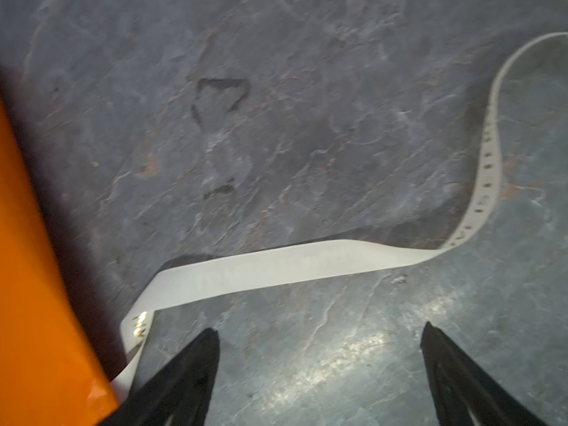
Prompt: Is the cream ribbon seen at (166,291) left or right of the robot hand?
Response: left

Prompt: Is the orange wrap seen at (41,380) left or right of the robot hand?
Response: left

Prompt: To get the orange wrap seen at (41,380) straight ahead of the gripper, up or down in its camera view?
Response: down

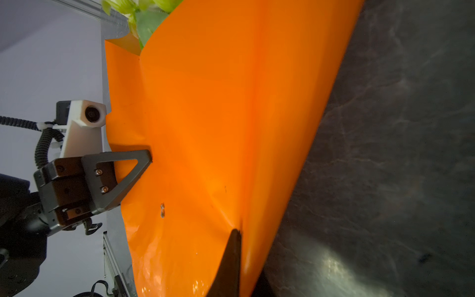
Prompt: To get the orange wrap seen at (221,93) straight ahead of the gripper, up or down in its camera view?
Response: up

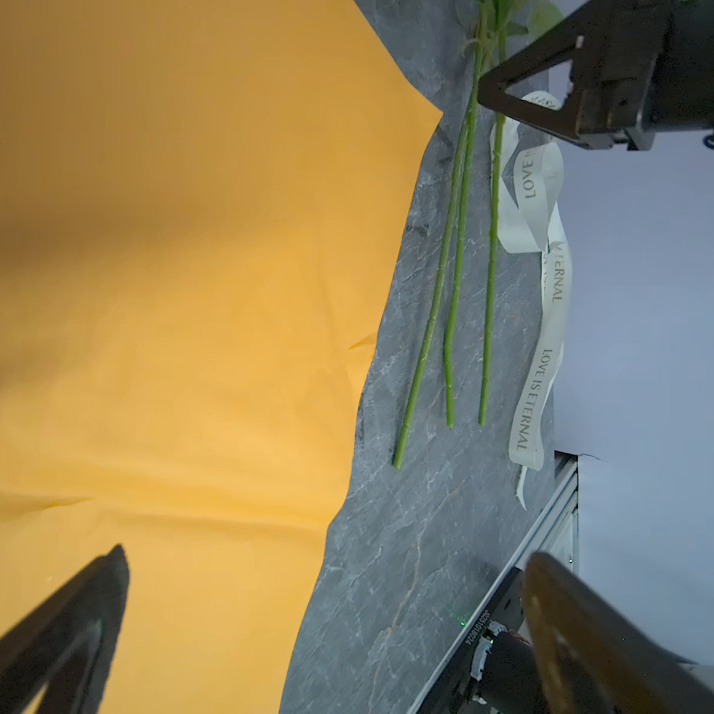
Prompt: To get the limp cream printed ribbon seen at (531,231) straight ahead of the gripper, up or down in its camera view?
Response: up

